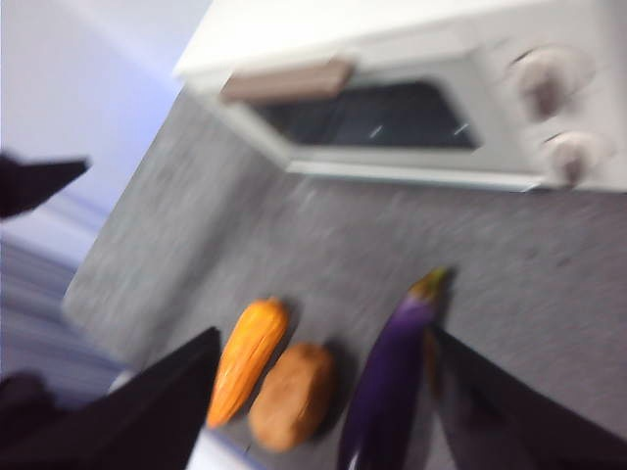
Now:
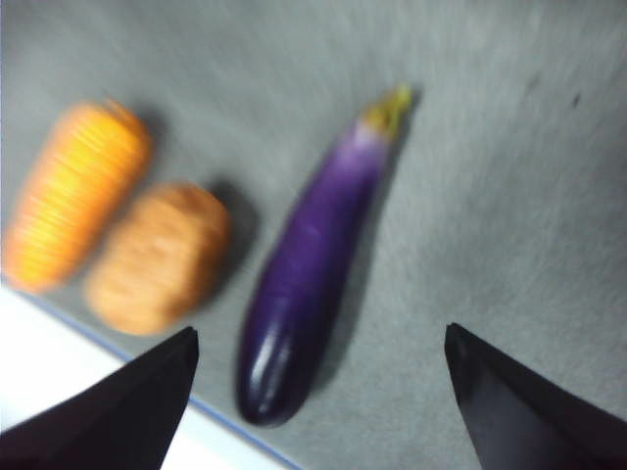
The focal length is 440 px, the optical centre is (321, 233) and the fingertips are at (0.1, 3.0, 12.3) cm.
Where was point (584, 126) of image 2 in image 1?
[572, 279]
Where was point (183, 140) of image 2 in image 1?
[308, 315]
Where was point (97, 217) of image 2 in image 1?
[258, 370]
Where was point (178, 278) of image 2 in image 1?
[302, 404]
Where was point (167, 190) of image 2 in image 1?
[296, 345]
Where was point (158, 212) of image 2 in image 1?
[290, 359]
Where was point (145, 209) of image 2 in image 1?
[284, 361]
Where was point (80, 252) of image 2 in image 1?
[247, 396]
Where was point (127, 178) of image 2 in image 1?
[276, 343]
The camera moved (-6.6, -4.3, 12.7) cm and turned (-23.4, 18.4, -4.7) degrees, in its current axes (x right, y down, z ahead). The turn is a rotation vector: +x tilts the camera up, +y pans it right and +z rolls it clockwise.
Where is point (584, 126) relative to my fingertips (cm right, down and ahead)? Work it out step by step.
Match in image 1: (572, 279)
Lens distortion: small
Corrected for the turn = (572, 279) rotated by (23.4, -18.4, 4.7) degrees = (416, 113)
Parallax in x = 416 − 584 = -168 px
Pixels from centre = 416 − 321 = 95 px
Depth = (focal length × move right − pixels from centre × move ahead) ÷ parallax = (440 × (-6.6) − 95 × 12.7) ÷ (-168) = (-2904 − 1206.5) ÷ (-168) = -4110.5 ÷ (-168) = 24.5 cm
Right of the camera ≈ 14.5 cm
Down from the camera ≈ -5.9 cm
Offset = (right, down, depth) − fingertips = (14.5, -5.9, 24.5) − (0.1, 3.0, 12.3) = (14.4, -8.9, 12.2) cm
If I closed now, would that point be between the fingertips? no
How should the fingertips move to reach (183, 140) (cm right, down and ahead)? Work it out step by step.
Match in image 1: (308, 315)
Lens distortion: small, but there's too little parallax to triangulate reliably
Estimated depth ≈ 30.7 cm
Right of the camera = (x − centre x) × depth ÷ focal length = (183 − 321) × 30.7 ÷ 440 = -9.6 cm
Down from the camera = (y − centre y) × depth ÷ focal length = (140 − 233) × 30.7 ÷ 440 = -6.5 cm
Offset = (right, down, depth) − fingertips = (-9.6, -6.5, 30.7) − (0.1, 3.0, 12.3) = (-9.7, -9.5, 18.4) cm
If I closed now, would that point be between the fingertips? no
